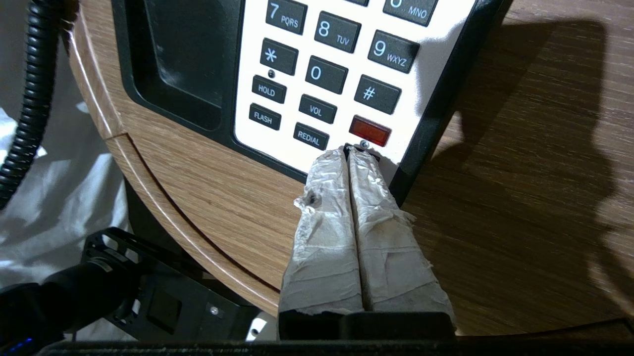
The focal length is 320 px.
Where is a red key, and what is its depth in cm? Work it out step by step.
Position in the image: (369, 130)
Edge pixels: (351, 123), (388, 138)
Span in pixels = sqrt((388 - 351)^2 + (138 - 123)^2) = 40 px
Physical span: about 1.4 cm
Depth = focal length * physical span / span in pixels = 320 * 1.4 / 40 = 11.2 cm
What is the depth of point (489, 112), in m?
0.127
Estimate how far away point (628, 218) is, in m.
0.121
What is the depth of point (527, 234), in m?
0.137
